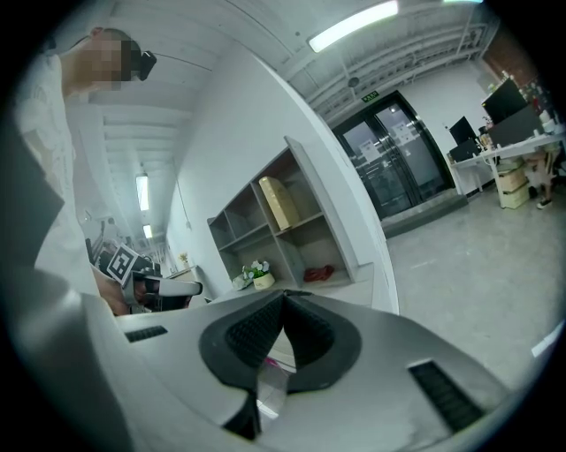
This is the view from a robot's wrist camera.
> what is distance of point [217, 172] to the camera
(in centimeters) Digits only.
102.1
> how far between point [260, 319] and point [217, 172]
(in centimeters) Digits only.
118.5
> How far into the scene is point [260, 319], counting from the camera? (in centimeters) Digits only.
7.5
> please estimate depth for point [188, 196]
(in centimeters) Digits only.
156.3
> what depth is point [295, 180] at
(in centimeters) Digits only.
62.8
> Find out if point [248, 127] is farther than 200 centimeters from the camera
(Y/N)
N
